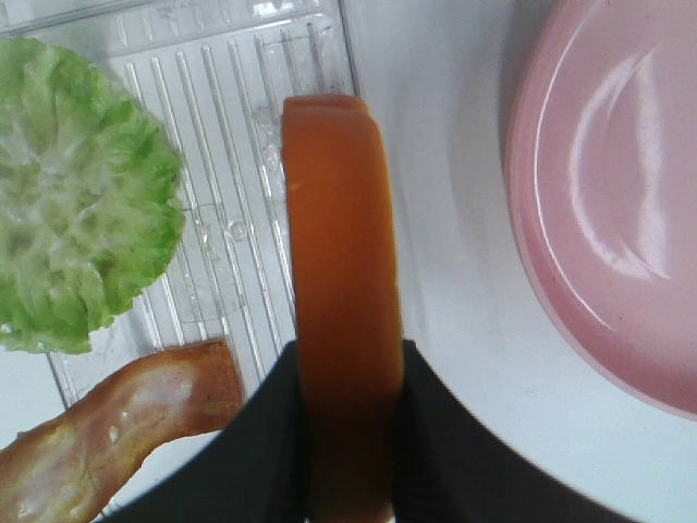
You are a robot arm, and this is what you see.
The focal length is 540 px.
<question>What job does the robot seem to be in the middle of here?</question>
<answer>It seems to be moving food-like items between the clear tray and the pink dish, perhaps to make a sandwich.</answer>
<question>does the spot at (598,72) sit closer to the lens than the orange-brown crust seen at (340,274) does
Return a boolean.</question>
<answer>false</answer>
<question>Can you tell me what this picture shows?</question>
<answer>A dark gripper appears to hold an orange-brown item above a white surface, with a ruffled green lettuce leaf and a bacon-like strip on a clear ribbed tray to the left and a pink dish to the right.</answer>
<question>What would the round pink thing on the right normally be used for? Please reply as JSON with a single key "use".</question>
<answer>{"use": "holding or serving food"}</answer>
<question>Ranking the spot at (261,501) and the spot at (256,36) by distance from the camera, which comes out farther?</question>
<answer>spot at (256,36)</answer>
